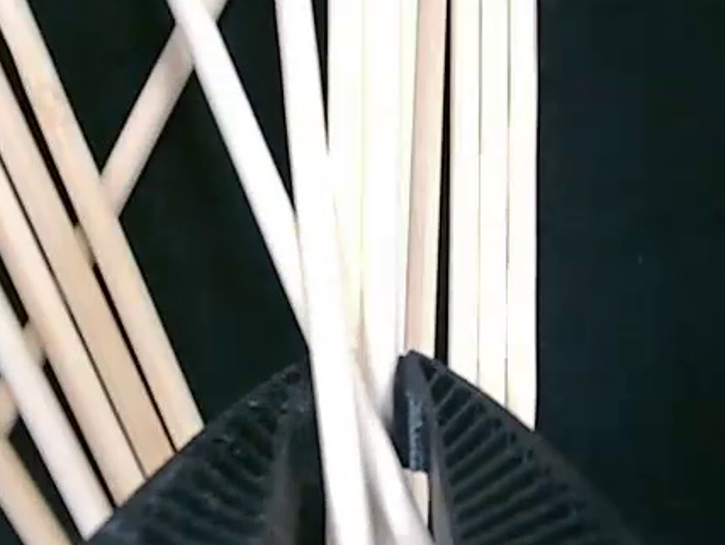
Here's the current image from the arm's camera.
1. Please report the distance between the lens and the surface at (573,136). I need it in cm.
About 14.9 centimeters
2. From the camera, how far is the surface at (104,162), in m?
About 0.143 meters
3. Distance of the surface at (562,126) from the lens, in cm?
About 14.9 centimeters
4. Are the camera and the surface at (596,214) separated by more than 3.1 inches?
Yes
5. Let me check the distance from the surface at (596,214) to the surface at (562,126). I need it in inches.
About 0.7 inches
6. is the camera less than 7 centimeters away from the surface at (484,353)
No
